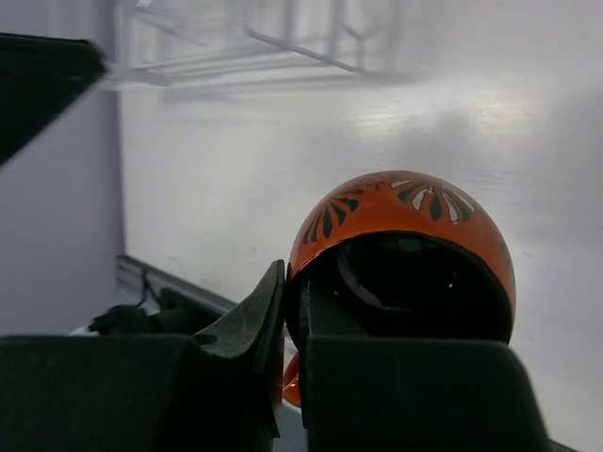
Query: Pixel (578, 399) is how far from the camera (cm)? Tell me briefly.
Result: Roughly 26.1 cm.
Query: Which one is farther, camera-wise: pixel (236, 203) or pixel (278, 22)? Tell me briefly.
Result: Pixel (236, 203) is deeper.
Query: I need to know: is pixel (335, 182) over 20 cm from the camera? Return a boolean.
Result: True
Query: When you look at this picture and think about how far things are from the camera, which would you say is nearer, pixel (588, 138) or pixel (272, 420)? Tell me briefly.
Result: The nearer one is pixel (272, 420).
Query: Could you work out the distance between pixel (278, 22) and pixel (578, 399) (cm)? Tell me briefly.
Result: roughly 44.5 cm
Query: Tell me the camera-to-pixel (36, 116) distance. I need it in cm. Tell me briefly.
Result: 15.1 cm.
